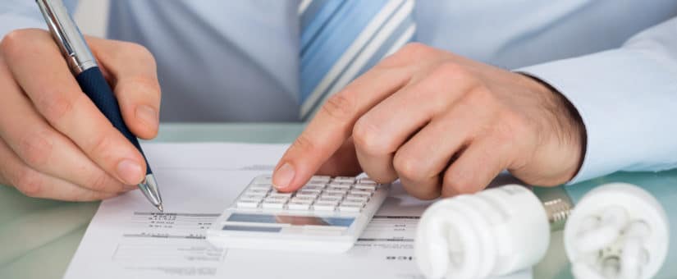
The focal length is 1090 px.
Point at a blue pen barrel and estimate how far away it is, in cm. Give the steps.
Pixel: (107, 103)
Endpoints: (84, 70), (152, 171)
Size in pixels = sqrt((152 - 84)^2 + (171 - 70)^2) = 122 px
True size: about 6.5 cm
Depth = focal length * true size / size in pixels = 1090 * 6.5 / 122 = 58.1 cm
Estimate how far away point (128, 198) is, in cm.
60.2
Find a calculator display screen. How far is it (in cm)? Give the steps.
Pixel: (291, 220)
Endpoints: (229, 217), (352, 221)
Size in pixels = sqrt((352 - 229)^2 + (221 - 217)^2) = 123 px
True size: about 6.1 cm
Depth = focal length * true size / size in pixels = 1090 * 6.1 / 123 = 54.1 cm
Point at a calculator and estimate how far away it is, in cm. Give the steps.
Pixel: (299, 216)
Endpoints: (207, 230), (382, 203)
Size in pixels = sqrt((382 - 207)^2 + (230 - 203)^2) = 177 px
True size: about 8.9 cm
Depth = focal length * true size / size in pixels = 1090 * 8.9 / 177 = 54.8 cm
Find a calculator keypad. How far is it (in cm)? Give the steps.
Pixel: (310, 195)
Endpoints: (238, 198), (377, 189)
Size in pixels = sqrt((377 - 238)^2 + (198 - 189)^2) = 139 px
True size: about 7.3 cm
Depth = focal length * true size / size in pixels = 1090 * 7.3 / 139 = 57.2 cm
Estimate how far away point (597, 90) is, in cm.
62.4
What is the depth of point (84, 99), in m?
0.567
